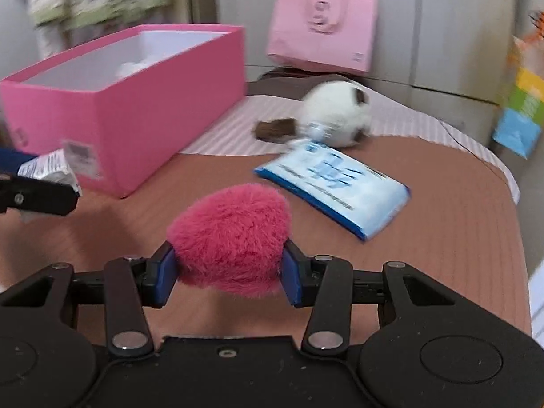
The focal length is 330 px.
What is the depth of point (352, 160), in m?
0.30
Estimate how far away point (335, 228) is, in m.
0.26
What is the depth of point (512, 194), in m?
0.28
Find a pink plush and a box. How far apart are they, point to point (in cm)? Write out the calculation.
Pink plush: at (228, 240), depth ≈ 12.4 cm
Box: at (117, 130), depth ≈ 27.6 cm
Offset in the image plane ≈ 11.4 cm
Depth offset = 27.6 - 12.4 = 15.2 cm
Total distance = √(offset in the image plane² + depth offset²) = √(11.4² + 15.2²) = 19.0 cm
